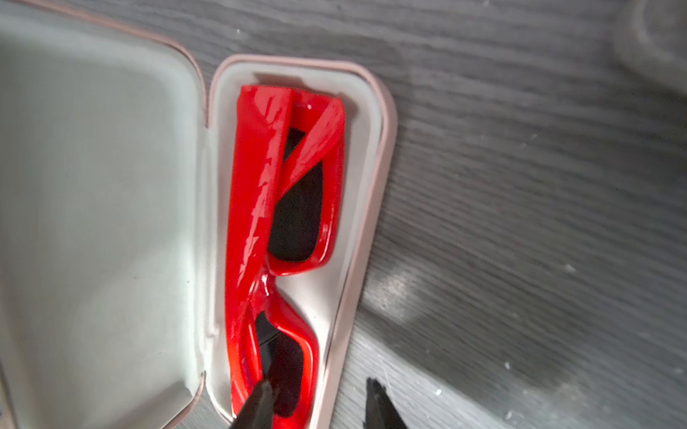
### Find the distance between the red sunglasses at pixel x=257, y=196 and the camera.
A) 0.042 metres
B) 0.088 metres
B

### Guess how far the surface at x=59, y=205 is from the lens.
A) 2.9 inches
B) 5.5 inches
A

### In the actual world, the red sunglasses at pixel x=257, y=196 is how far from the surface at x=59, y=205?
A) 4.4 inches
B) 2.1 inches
B

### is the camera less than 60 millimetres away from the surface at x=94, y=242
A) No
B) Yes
A

